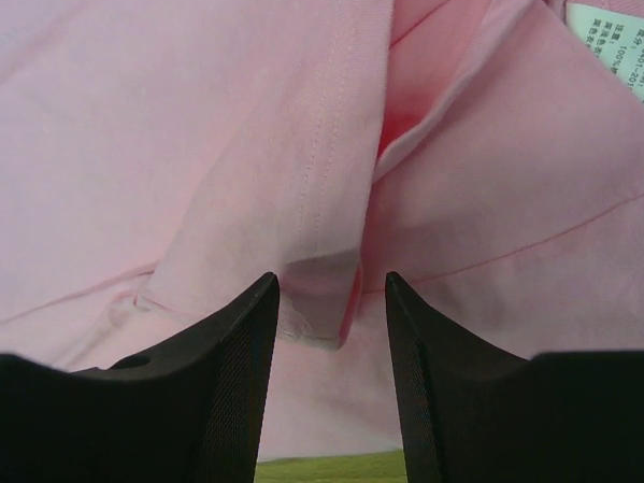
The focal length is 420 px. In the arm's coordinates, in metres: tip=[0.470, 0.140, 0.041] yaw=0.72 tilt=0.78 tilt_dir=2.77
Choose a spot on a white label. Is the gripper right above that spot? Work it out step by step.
White label: pixel (643, 52)
Going straight down, the gripper lands at: (335, 278)
Error right in the image ≈ 0.089 m
Error up in the image ≈ 0.073 m
Image right, in the arm's axes = (cos(yaw), sin(yaw)) = (cos(0.72), sin(0.72)) = (0.752, 0.659)
Image up, in the arm's axes = (-sin(yaw), cos(yaw)) = (-0.659, 0.752)
Move = error right × image right + error up × image up = 0.089 × (0.752, 0.659) + 0.073 × (-0.659, 0.752) = (0.019, 0.114) m
Goal = tip + move = (0.470, 0.140) + (0.019, 0.114) = (0.489, 0.254) m
Distance to move = √(0.019² + 0.114²) = 0.116 m
Lined up (within 0.02 m)? 0.116 ≥ 0.02, so no
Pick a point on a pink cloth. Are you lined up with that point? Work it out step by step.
Pink cloth: pixel (213, 128)
Going straight down, the gripper lands at: (335, 278)
Error right in the image ≈ -0.064 m
Error up in the image ≈ 0.055 m
Image right, in the arm's axes = (cos(yaw), sin(yaw)) = (cos(0.72), sin(0.72)) = (0.752, 0.659)
Image up, in the arm's axes = (-sin(yaw), cos(yaw)) = (-0.659, 0.752)
Move = error right × image right + error up × image up = -0.064 × (0.752, 0.659) + 0.055 × (-0.659, 0.752) = (-0.084, -0.001) m
Goal = tip + move = (0.470, 0.140) + (-0.084, -0.001) = (0.386, 0.139) m
Distance to move = √((-0.084)² + (-0.001)²) = 0.084 m
Lined up (within 0.02 m)? 0.084 ≥ 0.02, so no
